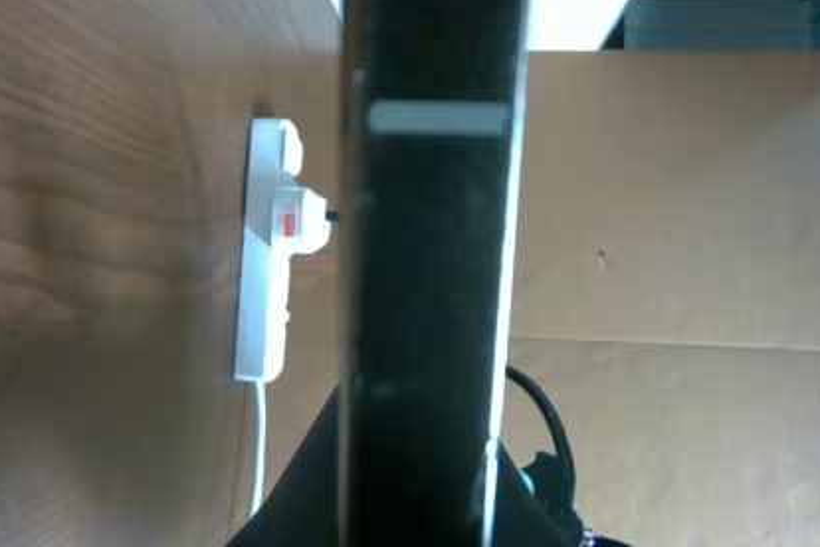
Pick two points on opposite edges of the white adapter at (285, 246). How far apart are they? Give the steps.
True size ~ 20.6 cm
Endpoints: (276, 375), (294, 126)
Apparent size = sqrt((294 - 276)**2 + (375 - 126)**2) = 250 px
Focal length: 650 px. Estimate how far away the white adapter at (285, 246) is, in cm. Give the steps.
Depth = focal length * true size / apparent size = 650 * 20.6 / 250 = 53.6 cm
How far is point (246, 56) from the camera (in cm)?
51.0
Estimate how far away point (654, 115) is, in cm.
91.2
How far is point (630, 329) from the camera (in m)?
0.881
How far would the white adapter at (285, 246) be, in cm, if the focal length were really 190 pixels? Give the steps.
Depth = focal length * true size / apparent size = 190 * 20.6 / 250 = 15.7 cm
